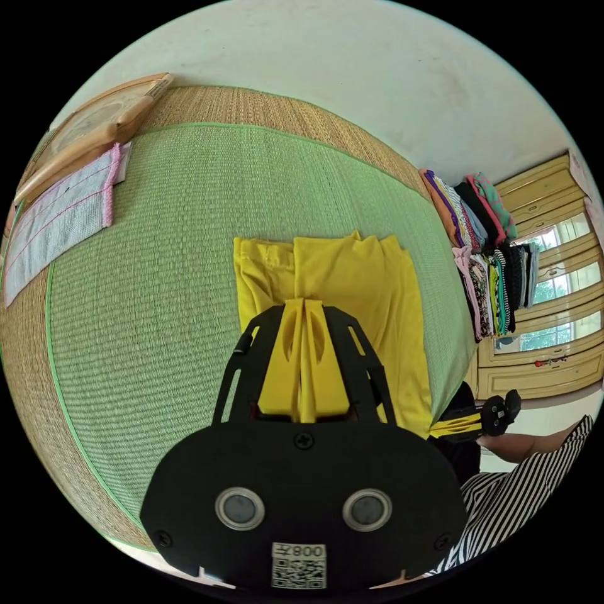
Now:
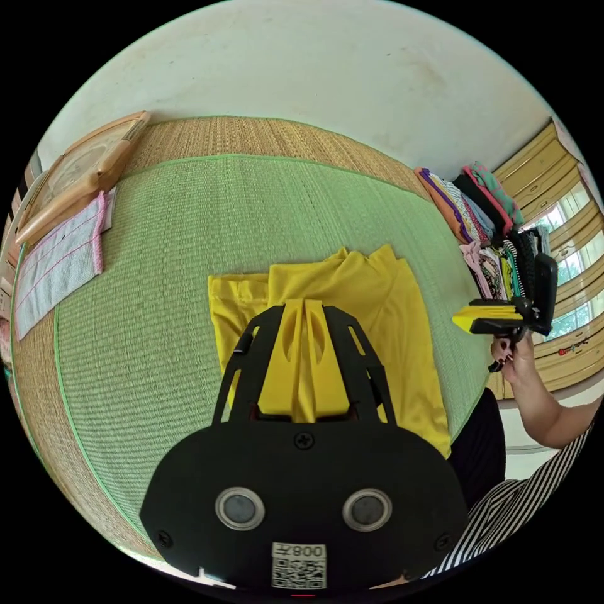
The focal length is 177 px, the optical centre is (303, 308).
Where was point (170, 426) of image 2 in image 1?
[179, 393]
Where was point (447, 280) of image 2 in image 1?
[439, 276]
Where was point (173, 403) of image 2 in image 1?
[186, 368]
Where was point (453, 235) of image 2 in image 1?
[447, 237]
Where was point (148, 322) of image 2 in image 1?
[163, 280]
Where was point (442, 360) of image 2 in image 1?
[430, 346]
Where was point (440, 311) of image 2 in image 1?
[430, 303]
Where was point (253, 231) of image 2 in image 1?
[277, 203]
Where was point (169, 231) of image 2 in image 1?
[191, 189]
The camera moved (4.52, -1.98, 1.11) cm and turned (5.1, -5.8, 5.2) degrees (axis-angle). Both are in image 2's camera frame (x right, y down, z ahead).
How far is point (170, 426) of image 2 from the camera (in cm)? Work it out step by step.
Same point in image 1: (179, 393)
Lens distortion: too large to triangulate
Depth by eye ≈ 13.7 cm
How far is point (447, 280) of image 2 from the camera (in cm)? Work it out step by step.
Same point in image 1: (439, 276)
Lens distortion: too large to triangulate
Depth by eye ≈ 41.8 cm
